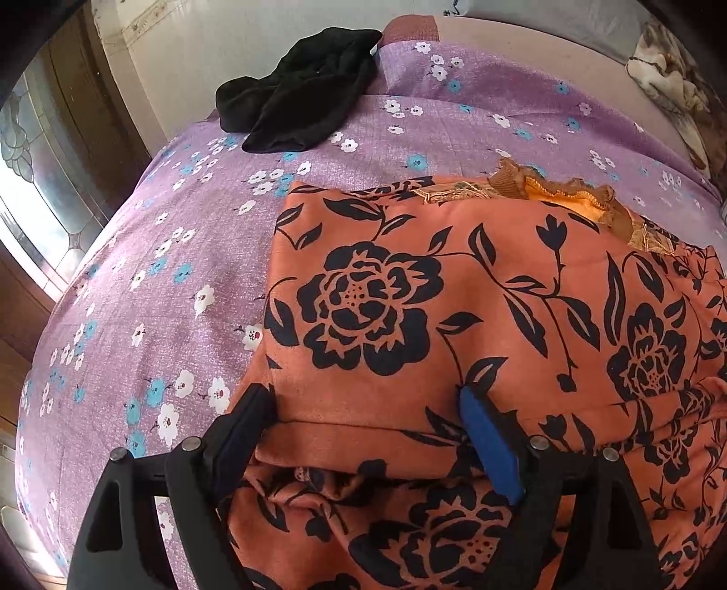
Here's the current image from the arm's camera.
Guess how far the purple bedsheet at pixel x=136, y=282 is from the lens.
0.217 metres
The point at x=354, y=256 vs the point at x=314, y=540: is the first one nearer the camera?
No
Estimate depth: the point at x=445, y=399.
0.107 metres
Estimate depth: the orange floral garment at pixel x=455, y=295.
0.130 metres
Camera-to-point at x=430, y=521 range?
0.080 metres
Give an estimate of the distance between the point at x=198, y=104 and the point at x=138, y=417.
0.956 metres
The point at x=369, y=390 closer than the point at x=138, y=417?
Yes
